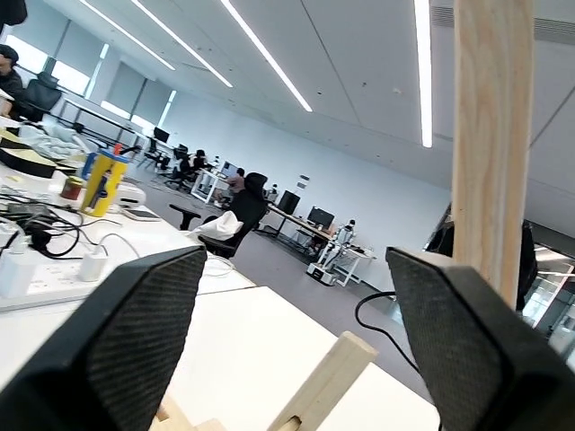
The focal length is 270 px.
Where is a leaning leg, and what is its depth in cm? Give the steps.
Location: (327, 382)
Edge pixels: (307, 379), (337, 402)
Apparent span = sqrt((337 - 307)^2 + (402 - 379)^2) = 38 px
Real span ≈ 3.5 cm
Depth = focal length * real span / apparent span = 270 * 3.5 / 38 = 24.9 cm
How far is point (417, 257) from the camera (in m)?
0.077
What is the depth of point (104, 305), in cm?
5.5
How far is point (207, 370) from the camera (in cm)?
46.7
